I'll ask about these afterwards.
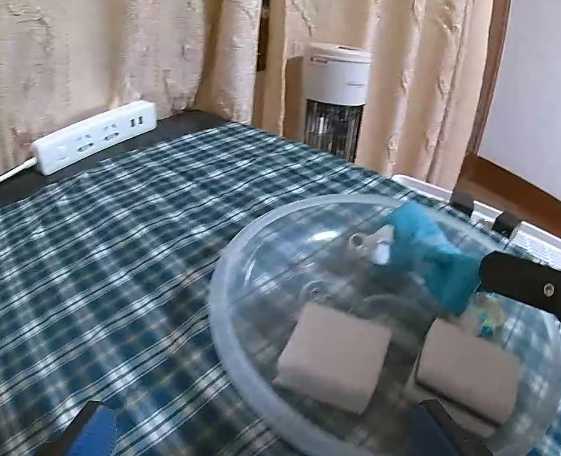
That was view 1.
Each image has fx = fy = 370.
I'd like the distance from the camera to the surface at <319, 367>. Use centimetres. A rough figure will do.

roughly 16 cm

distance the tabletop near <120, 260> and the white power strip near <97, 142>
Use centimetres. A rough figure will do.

roughly 26 cm

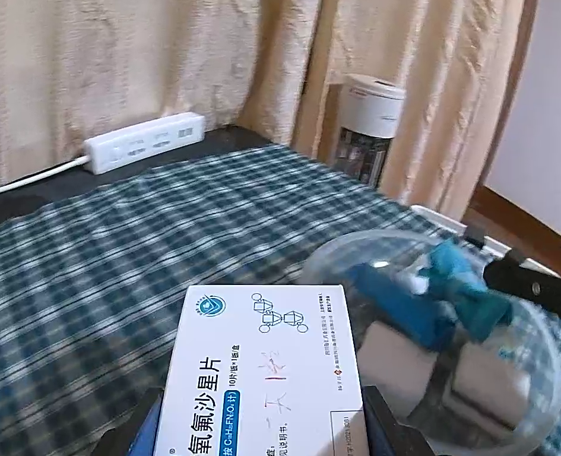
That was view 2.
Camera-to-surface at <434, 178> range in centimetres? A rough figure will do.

roughly 112 cm

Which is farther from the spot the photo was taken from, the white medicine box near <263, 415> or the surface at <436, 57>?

the surface at <436, 57>

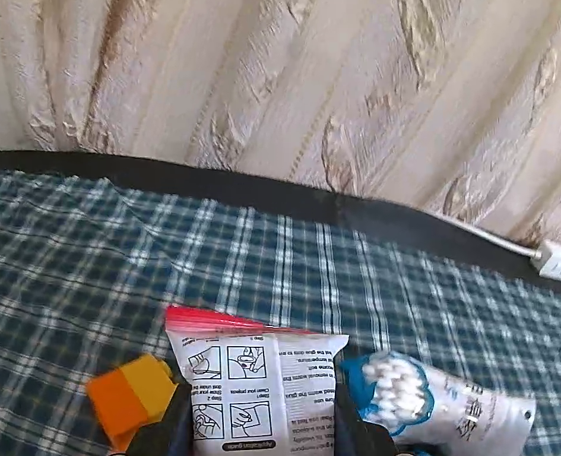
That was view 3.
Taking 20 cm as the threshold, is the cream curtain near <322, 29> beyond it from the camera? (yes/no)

yes

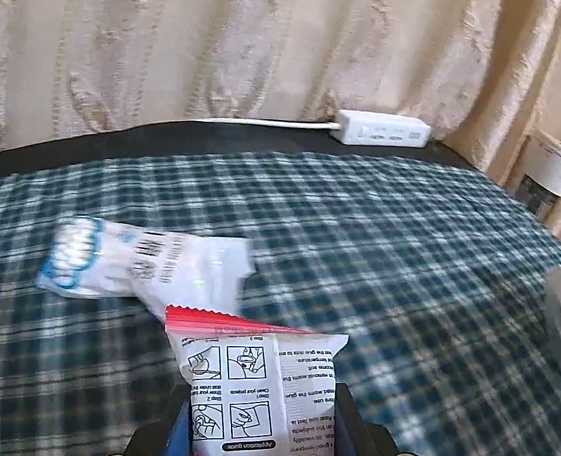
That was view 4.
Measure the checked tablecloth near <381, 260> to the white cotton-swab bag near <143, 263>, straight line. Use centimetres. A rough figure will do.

roughly 20 cm

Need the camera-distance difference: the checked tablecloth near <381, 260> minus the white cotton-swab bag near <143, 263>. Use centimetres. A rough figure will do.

roughly 12 cm

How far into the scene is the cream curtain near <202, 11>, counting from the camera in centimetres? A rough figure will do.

roughly 36 cm

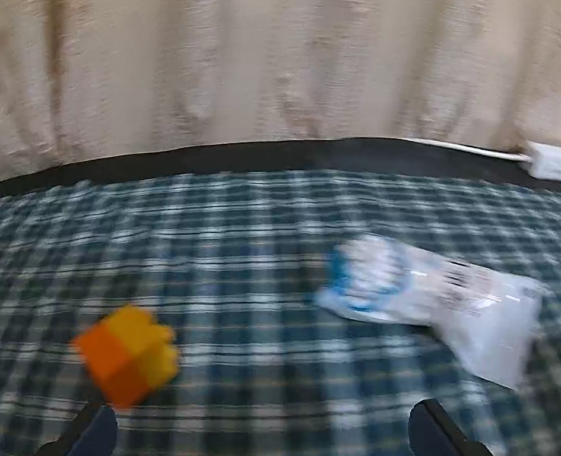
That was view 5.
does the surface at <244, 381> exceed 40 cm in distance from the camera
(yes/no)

no

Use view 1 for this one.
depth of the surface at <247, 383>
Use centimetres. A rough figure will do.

roughly 15 cm

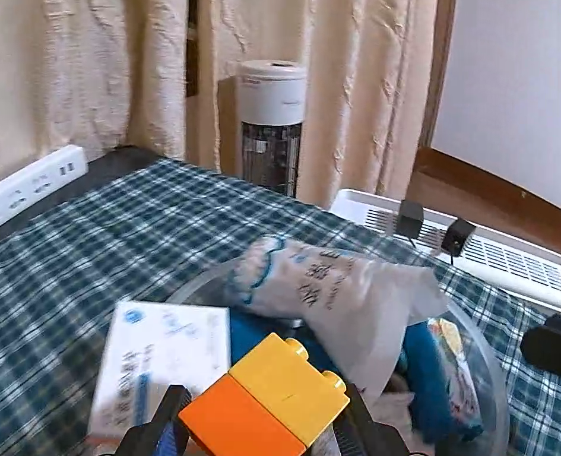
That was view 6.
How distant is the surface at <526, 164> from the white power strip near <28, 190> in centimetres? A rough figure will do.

roughly 261 cm

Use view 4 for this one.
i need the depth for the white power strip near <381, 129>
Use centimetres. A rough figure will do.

roughly 53 cm

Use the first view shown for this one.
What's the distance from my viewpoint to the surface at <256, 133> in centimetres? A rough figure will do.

roughly 50 cm

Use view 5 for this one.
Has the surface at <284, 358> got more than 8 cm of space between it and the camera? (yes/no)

yes

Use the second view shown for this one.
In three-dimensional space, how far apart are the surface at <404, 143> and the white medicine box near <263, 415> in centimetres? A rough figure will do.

roughly 95 cm

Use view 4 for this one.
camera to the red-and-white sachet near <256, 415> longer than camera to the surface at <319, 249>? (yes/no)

no

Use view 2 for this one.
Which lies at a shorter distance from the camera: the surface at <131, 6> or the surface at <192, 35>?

the surface at <131, 6>

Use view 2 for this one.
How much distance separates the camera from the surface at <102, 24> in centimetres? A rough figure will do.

roughly 37 cm

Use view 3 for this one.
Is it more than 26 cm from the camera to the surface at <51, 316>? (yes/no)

no

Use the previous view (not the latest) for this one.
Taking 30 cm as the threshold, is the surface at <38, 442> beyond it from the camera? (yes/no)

no

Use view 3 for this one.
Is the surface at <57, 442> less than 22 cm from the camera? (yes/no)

yes

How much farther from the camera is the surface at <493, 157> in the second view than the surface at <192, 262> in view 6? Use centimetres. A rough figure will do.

194 cm

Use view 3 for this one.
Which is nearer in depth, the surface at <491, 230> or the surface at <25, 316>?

the surface at <25, 316>

